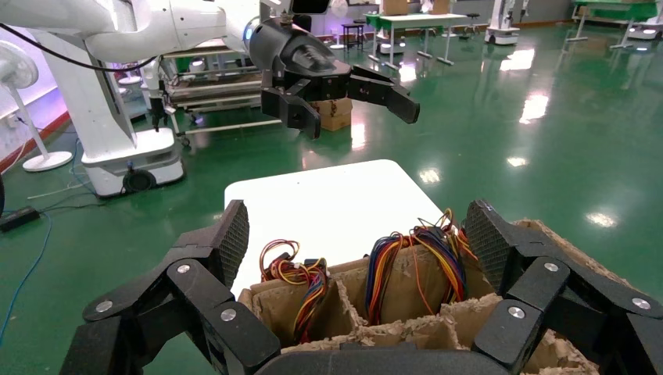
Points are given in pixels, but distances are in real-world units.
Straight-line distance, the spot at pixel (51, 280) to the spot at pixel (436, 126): 3.09 m.
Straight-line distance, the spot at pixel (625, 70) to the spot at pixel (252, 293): 5.99 m.
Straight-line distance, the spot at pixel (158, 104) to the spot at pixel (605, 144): 3.49 m.
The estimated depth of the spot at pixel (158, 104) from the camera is 2.13 m.
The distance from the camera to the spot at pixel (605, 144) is 2.87 m.
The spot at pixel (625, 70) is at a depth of 4.50 m.
